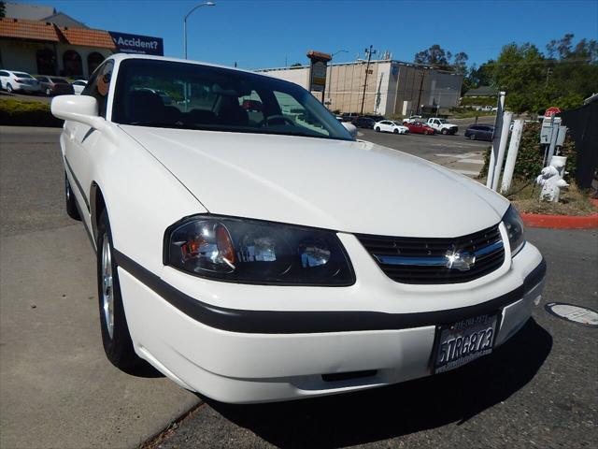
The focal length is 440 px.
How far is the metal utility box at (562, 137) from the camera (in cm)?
692.6
